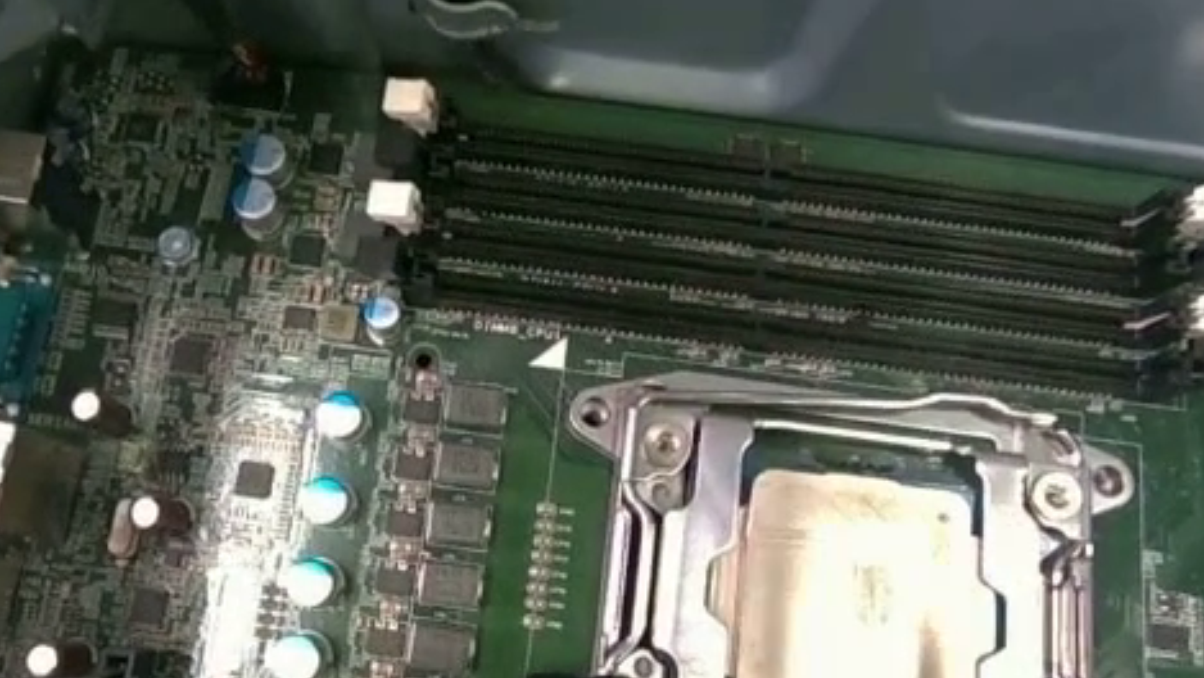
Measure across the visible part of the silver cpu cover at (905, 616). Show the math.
Actual size: about 8.3 cm
Edge pixels: (608, 592), (1091, 631)
Apparent size = sqrt((1091 - 608)^2 + (631 - 592)^2) = 485 px
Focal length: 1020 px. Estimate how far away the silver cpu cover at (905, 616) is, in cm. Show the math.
Depth = focal length * actual size / apparent size = 1020 * 8.3 / 485 = 17.5 cm
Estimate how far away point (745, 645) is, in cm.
16.9
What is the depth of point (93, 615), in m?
0.18
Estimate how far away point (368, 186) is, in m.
0.20
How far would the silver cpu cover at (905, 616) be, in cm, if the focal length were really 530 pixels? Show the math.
Depth = focal length * actual size / apparent size = 530 * 8.3 / 485 = 9.1 cm
